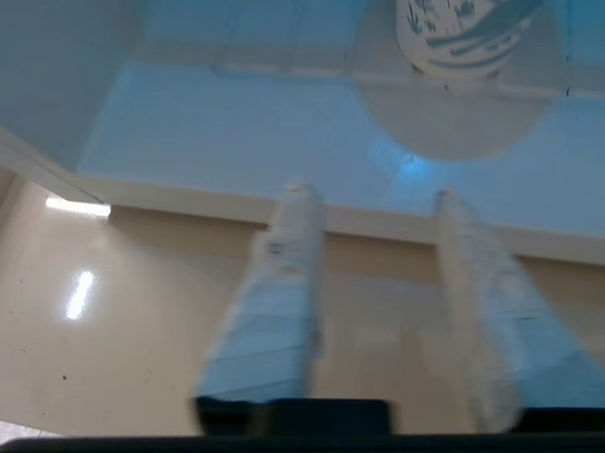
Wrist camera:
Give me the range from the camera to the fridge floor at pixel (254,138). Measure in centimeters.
Depth: 18.3 centimeters.
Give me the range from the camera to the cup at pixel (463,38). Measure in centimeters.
Depth: 14.7 centimeters.
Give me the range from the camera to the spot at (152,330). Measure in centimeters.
Depth: 21.7 centimeters.
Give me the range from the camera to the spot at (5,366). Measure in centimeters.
Depth: 22.7 centimeters.
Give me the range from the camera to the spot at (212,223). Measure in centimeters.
Depth: 22.9 centimeters.
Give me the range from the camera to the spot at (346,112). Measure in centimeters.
Depth: 17.8 centimeters.
